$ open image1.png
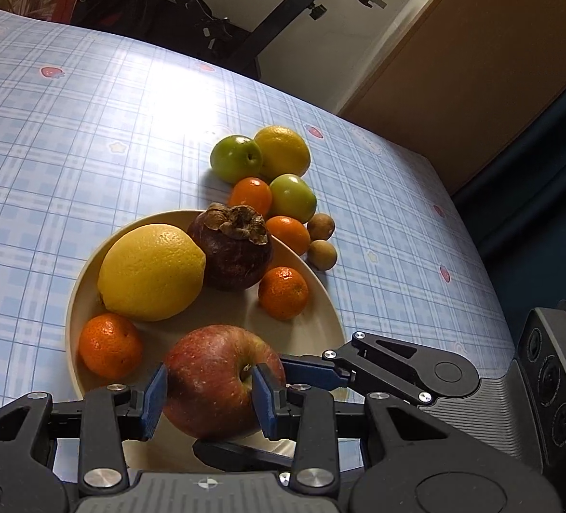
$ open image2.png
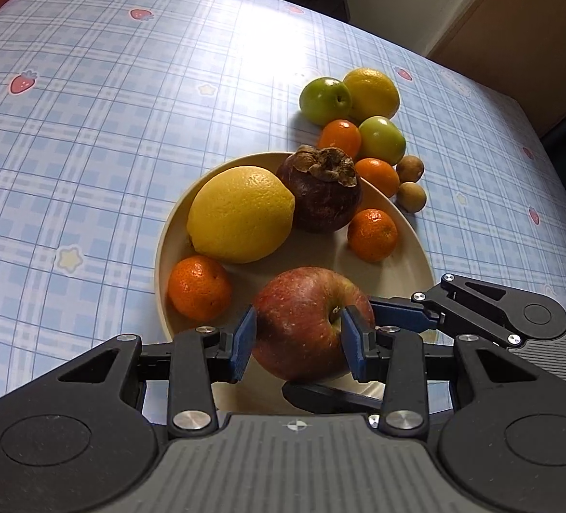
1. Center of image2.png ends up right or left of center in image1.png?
left
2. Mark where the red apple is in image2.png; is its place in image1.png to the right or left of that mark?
left
